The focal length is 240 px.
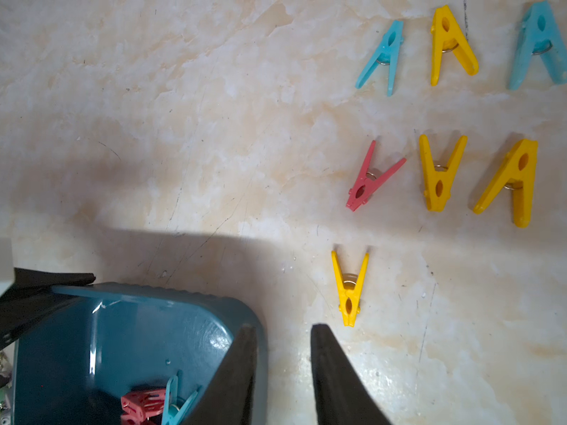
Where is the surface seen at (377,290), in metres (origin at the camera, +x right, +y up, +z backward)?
(0.078, -0.060, -0.198)

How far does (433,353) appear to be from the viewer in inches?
7.25

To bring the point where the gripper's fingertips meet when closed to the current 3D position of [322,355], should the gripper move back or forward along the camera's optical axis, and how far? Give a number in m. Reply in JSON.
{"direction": "back", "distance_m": 0.020}

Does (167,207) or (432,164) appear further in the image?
(167,207)

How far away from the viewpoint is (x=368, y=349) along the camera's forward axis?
0.648 ft

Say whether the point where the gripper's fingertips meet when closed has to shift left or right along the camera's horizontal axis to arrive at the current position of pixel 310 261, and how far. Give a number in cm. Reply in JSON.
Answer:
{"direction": "right", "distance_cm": 2.6}

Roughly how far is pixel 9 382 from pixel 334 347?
496 millimetres

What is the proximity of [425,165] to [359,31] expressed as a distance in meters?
0.13

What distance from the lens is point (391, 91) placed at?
199 mm

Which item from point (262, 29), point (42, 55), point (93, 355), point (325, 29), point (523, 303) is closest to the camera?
point (523, 303)

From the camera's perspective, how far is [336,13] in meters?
0.23

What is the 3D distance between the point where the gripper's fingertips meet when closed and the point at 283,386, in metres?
0.15

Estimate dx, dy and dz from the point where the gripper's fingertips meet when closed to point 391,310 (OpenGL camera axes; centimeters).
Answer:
(8.8, -2.4, -9.9)

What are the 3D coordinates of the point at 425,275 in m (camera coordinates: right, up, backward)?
(0.111, -0.046, -0.189)

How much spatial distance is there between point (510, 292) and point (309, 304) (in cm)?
14.7

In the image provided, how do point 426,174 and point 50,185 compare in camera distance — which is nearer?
point 426,174

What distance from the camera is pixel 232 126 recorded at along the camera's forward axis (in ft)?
0.82

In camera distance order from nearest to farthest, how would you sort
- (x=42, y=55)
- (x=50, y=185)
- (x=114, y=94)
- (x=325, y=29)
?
(x=325, y=29) → (x=114, y=94) → (x=50, y=185) → (x=42, y=55)

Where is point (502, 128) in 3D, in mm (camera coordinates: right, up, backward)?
(164, 59, -181)

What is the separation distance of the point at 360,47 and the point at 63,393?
45.0cm

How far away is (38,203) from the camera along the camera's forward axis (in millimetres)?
336

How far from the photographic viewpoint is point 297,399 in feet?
0.69

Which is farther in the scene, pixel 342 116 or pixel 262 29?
pixel 262 29

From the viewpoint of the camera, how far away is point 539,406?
0.16m

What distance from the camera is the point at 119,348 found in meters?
0.27

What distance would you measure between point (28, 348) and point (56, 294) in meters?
0.07
